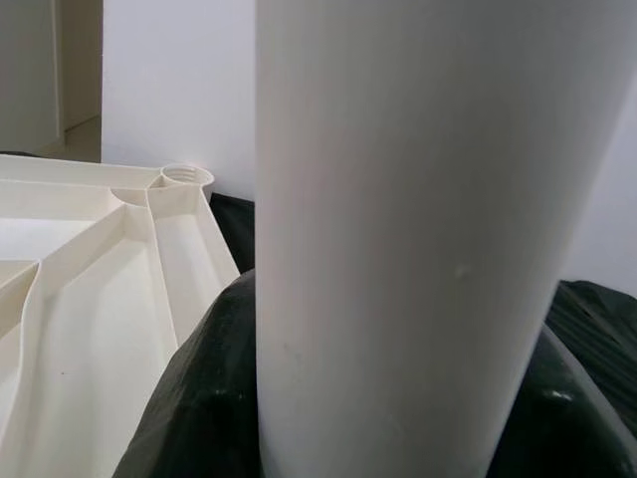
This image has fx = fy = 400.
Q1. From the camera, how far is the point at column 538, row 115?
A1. 4.7 cm

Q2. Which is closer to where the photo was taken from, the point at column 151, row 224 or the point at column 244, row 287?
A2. the point at column 244, row 287

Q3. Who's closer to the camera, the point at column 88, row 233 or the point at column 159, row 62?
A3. the point at column 88, row 233

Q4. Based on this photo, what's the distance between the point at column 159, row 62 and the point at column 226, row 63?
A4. 6.4 cm

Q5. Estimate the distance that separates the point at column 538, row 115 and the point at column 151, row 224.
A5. 33.8 cm

